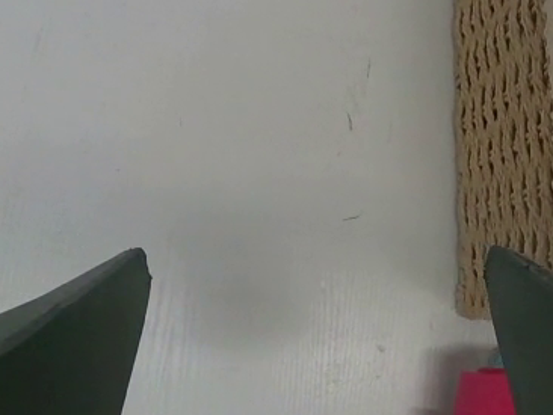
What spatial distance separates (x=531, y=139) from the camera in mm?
304

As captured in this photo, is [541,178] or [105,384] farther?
[541,178]

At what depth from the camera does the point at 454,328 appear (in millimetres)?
399

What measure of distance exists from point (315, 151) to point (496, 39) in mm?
139

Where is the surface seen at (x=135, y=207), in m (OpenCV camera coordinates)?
(-0.092, 0.000, 0.396)

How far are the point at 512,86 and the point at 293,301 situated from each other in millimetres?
193

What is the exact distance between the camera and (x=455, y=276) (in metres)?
0.404

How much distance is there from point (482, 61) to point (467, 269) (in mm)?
137

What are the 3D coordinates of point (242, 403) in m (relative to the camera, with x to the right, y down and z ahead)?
(-0.021, 0.126, 0.383)

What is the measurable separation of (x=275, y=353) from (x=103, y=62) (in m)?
0.228

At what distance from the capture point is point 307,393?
38.7cm

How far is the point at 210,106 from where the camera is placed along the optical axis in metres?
0.409

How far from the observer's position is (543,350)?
0.112 metres

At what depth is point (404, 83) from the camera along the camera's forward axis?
1.382ft

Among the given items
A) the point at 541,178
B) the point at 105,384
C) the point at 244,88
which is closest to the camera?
the point at 105,384

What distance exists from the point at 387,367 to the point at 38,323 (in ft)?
1.073

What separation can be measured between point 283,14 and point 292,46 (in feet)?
0.081

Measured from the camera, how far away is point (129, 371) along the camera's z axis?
5.57 inches

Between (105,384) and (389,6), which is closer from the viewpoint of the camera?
(105,384)

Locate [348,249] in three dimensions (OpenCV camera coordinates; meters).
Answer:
(0.050, 0.029, 0.401)

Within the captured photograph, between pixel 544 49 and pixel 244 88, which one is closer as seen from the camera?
pixel 544 49

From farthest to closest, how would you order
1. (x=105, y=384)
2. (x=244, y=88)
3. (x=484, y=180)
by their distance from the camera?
(x=244, y=88), (x=484, y=180), (x=105, y=384)

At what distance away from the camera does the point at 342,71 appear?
419 mm
